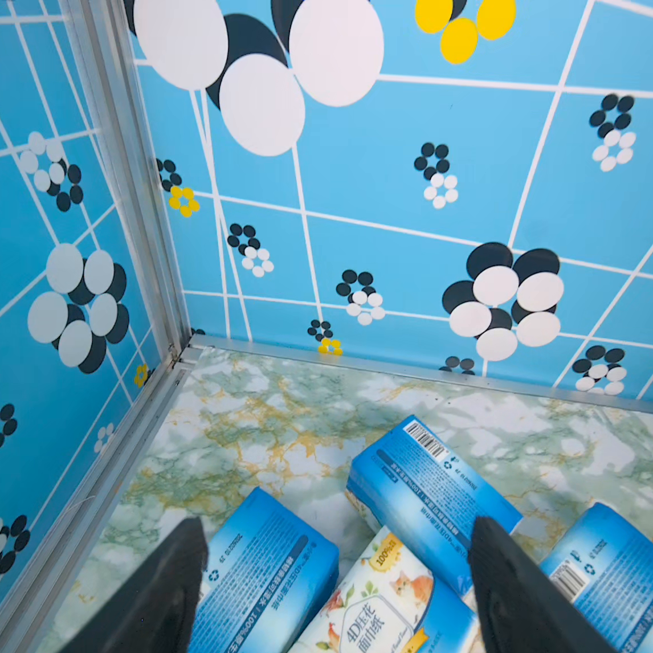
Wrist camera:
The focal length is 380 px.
[request] The gripper should point straight at the pale blue pack located at (272,573). How far must it move in each in-plane direction?
[reply] 4.3 cm left, 19.7 cm down
[request] What's the depth of the pale blue pack located at (272,573) in this frame?
[reply] 28.4 cm
